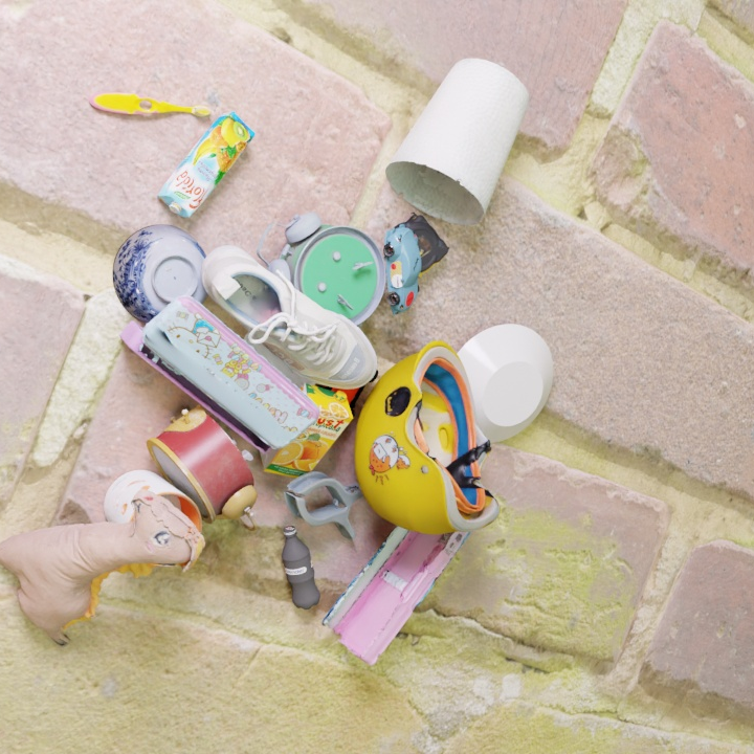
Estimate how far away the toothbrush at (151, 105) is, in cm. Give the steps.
Opposite edges: (90, 101), (210, 109)
Actual span across the view ≈ 13.0 cm
Apparent span = √((210 − 90)² + (109 − 101)²) = 120 px
Focal length ≈ 960 px
Distance = focal length × actual span / apparent span = 960 × 13.0 / 120 = 104.0 cm
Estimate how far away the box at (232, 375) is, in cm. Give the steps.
Opposite edges: (154, 316), (301, 434)
Actual span across the view ≈ 20.8 cm
Apparent span = √((301 − 154)² + (434 − 316)²) = 189 px
Distance = focal length × actual span / apparent span = 960 × 20.8 / 189 = 105.7 cm
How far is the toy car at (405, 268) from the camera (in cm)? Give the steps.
Opposite edges: (401, 224), (406, 310)
Actual span across the view ≈ 10.4 cm
Apparent span = √((406 − 401)² + (310 − 224)²) = 86 px
Distance = focal length × actual span / apparent span = 960 × 10.4 / 86 = 116.1 cm
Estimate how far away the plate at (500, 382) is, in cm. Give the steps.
Opposite edges: (492, 326), (521, 432)
Actual span across the view ≈ 14.9 cm
Apparent span = √((521 − 492)² + (432 − 326)²) = 110 px
Distance = focal length × actual span / apparent span = 960 × 14.9 / 110 = 130.0 cm
